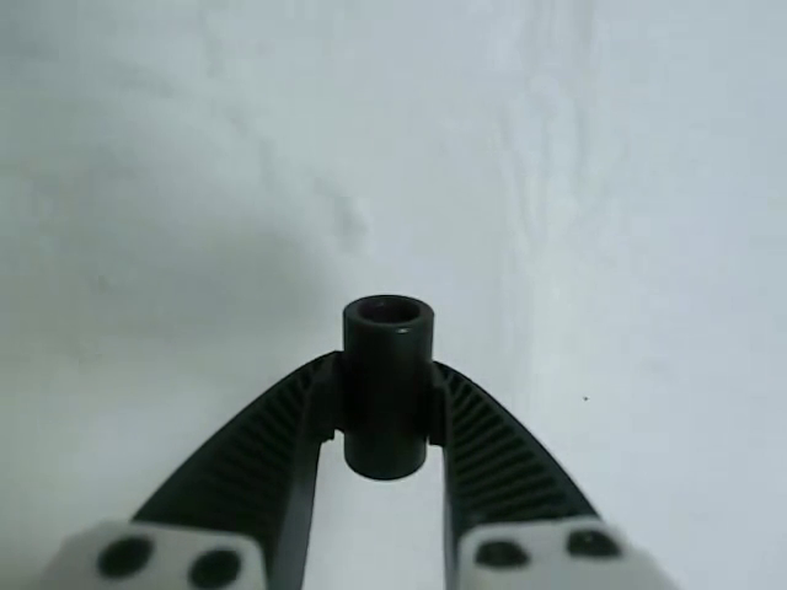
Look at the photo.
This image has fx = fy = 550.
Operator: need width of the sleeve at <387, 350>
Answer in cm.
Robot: About 2.0 cm across.
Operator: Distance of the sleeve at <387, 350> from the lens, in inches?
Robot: Looks like 4.5 in.
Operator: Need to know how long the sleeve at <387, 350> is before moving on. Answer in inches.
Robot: Looks like 1.6 in.
